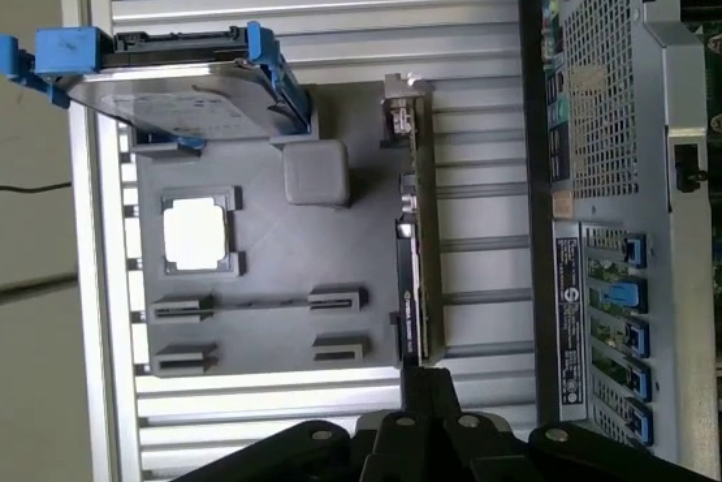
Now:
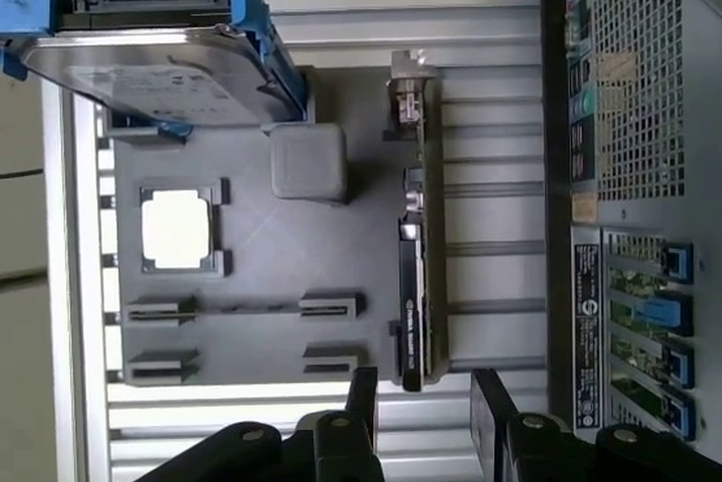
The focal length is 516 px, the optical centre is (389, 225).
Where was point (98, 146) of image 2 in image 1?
[121, 160]
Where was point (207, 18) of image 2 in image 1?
[227, 54]
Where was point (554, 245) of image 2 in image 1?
[537, 239]
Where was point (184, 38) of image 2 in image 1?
[207, 71]
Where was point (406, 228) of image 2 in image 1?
[402, 227]
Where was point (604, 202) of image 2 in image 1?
[578, 200]
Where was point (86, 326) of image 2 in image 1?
[114, 324]
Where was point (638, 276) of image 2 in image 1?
[613, 266]
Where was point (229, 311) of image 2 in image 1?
[245, 307]
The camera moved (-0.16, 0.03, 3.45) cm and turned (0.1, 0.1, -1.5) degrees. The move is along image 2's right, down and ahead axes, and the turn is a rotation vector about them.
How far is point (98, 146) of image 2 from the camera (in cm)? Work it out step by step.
Match in image 1: (121, 160)
Lens distortion: small
With the camera's turn undone = (121, 160) rotated by (-0.1, -0.1, 1.5) degrees = (122, 154)
Parallax in x = 122 - 98 = 24 px
Pixels from centre = 122 - 389 = -267 px
Depth = (focal length × move right - pixels from centre × move ahead) / parallax = (516 × (-0.16) - (-267) × 3.45) / 24 = (-82.56 - (-921.15)) / 24 = 838.59 / 24 = 34.9 cm
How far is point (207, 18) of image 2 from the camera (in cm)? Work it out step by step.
Match in image 1: (227, 54)
Lens distortion: small
With the camera's turn undone = (227, 54) rotated by (-0.1, -0.1, 1.5) degrees = (231, 51)
Parallax in y = 51 - 18 = 33 px
Pixels from centre = 51 - 225 = -174 px
Depth = (focal length × move down - pixels from centre × move ahead) / parallax = (516 × 0.03 - (-174) × 3.45) / 33 = (15.48 - (-600.3)) / 33 = 615.78 / 33 = 18.7 cm
